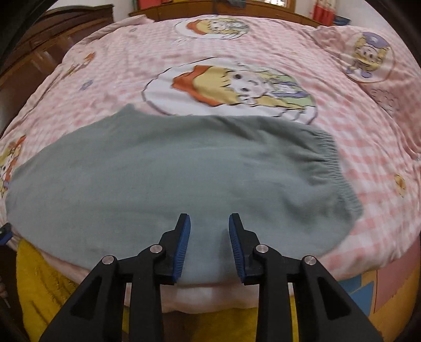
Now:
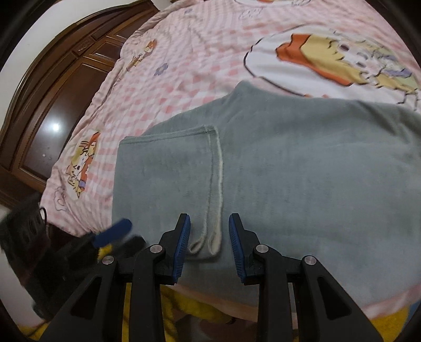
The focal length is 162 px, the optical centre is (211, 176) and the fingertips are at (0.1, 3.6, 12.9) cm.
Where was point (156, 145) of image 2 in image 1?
[56, 154]
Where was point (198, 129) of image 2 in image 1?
[89, 139]
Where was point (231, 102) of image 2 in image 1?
[115, 119]
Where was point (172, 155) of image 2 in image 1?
[64, 161]
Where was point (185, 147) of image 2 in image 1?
[75, 154]
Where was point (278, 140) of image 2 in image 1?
[138, 148]
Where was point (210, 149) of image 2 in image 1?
[93, 154]
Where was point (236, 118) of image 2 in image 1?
[116, 131]
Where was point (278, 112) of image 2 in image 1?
[144, 126]
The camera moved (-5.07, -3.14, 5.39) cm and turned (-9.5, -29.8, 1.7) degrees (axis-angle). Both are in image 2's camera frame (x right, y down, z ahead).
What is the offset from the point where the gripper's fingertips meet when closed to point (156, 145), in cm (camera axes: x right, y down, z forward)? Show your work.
Same point in image 1: (56, 154)
Lens distortion: too large to triangulate
Depth by eye ≈ 19.2 cm
Right of the camera ≈ -6.9 cm
Down from the camera ≈ -3.9 cm
From the fingertips = (right, down, depth) − fingertips = (-6.9, -3.9, 19.2) − (0.1, 3.6, 12.9) = (-7.0, -7.5, 6.3) cm
Between the fingers? no
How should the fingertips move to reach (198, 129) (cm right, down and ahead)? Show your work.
Same point in image 1: (89, 139)
Lens distortion: too large to triangulate
Depth by eye ≈ 17.5 cm
Right of the camera ≈ -1.4 cm
Down from the camera ≈ -5.3 cm
From the fingertips = (right, down, depth) − fingertips = (-1.4, -5.3, 17.5) − (0.1, 3.6, 12.9) = (-1.5, -8.9, 4.6) cm
Between the fingers? no
